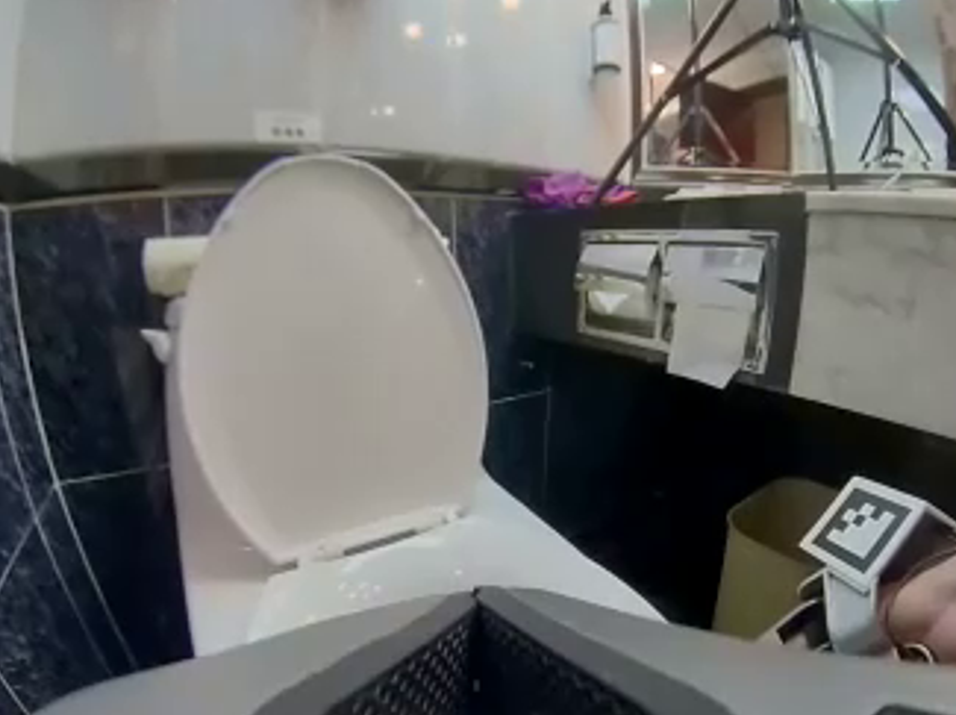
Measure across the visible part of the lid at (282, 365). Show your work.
Physical size ≈ 34.4 cm
Edges: (179, 395), (470, 311)
Size in the image = √((470 − 179)² + (395 − 311)²) = 303 px
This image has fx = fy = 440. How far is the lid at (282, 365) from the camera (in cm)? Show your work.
Depth = focal length × physical size / size in the image = 440 × 34.4 / 303 = 50.0 cm
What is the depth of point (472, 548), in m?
0.474
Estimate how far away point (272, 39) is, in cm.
54.3
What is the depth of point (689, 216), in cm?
51.4
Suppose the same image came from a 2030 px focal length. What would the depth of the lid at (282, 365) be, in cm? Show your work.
Depth = focal length × physical size / size in the image = 2030 × 34.4 / 303 = 230.5 cm
